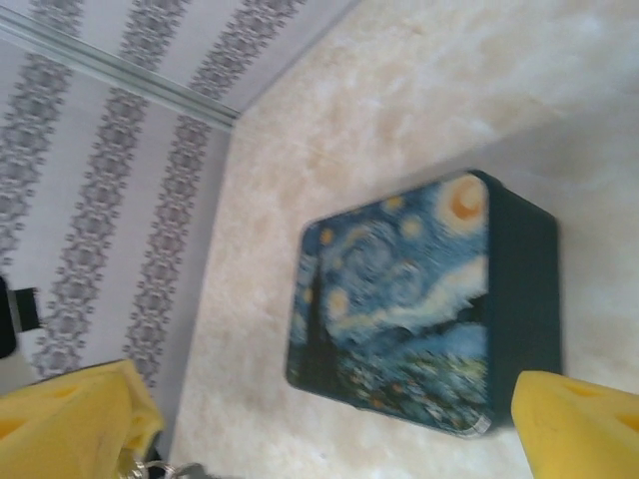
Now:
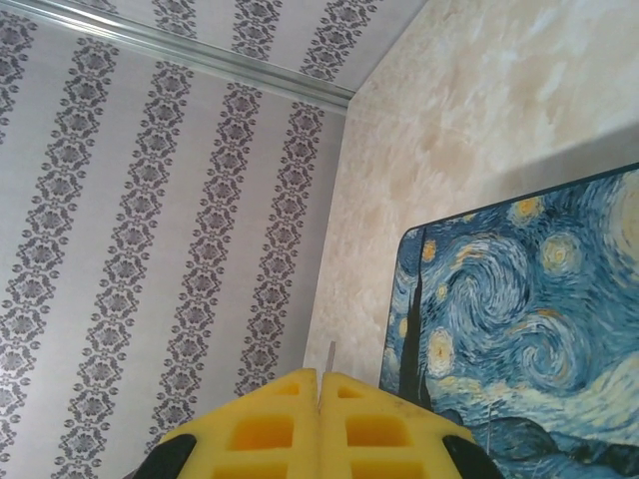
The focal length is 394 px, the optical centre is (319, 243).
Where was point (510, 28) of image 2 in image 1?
[376, 84]
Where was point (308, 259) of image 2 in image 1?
[192, 267]
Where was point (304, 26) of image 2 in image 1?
[196, 47]
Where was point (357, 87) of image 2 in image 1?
[243, 109]
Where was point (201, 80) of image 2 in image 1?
[80, 80]
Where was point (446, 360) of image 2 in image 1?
[343, 308]
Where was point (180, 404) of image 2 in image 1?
hidden
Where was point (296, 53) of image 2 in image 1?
[186, 69]
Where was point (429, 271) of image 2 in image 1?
[328, 251]
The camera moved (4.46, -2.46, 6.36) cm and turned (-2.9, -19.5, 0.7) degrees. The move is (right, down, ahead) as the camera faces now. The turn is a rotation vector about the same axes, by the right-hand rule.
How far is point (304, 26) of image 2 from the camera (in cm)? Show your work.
Match in image 1: (196, 47)
Lens distortion: small
With the camera's turn undone = (196, 47) rotated by (2.9, 19.5, -0.7) degrees = (330, 32)
Parallax in x = 330 - 304 = 26 px
Pixels from centre = 330 - 319 = 11 px
Depth = (focal length × move right - pixels from centre × move ahead) / parallax = (394 × 4.46 - 11 × 6.36) / 26 = (1757.24 - 69.96) / 26 = 1687.28 / 26 = 64.9 cm
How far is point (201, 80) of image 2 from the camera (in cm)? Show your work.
Match in image 1: (80, 80)
Lens distortion: small
With the camera's turn undone = (80, 80) rotated by (2.9, 19.5, -0.7) degrees = (232, 81)
Parallax in x = 232 - 201 = 31 px
Pixels from centre = 232 - 319 = -87 px
Depth = (focal length × move right - pixels from centre × move ahead) / parallax = (394 × 4.46 - (-87) × 6.36) / 31 = (1757.24 - (-553.32)) / 31 = 2310.56 / 31 = 74.5 cm
